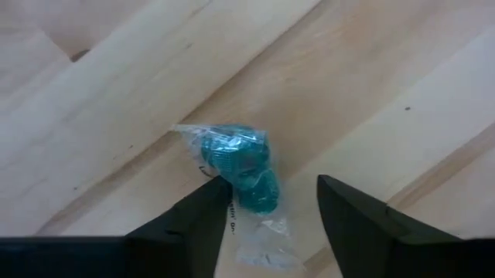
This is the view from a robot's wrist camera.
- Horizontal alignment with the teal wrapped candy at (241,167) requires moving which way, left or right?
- It's left for the teal wrapped candy at (241,167).
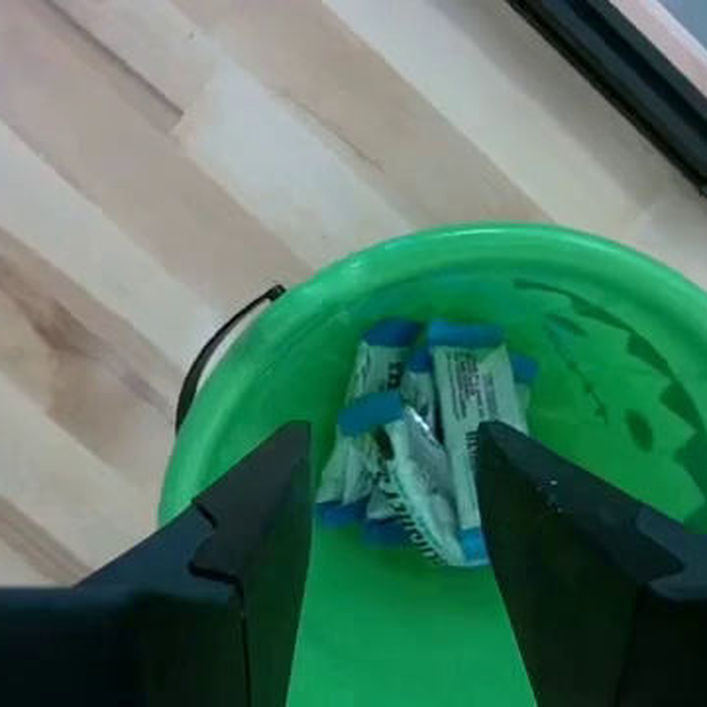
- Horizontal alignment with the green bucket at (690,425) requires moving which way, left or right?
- It's right for the green bucket at (690,425).
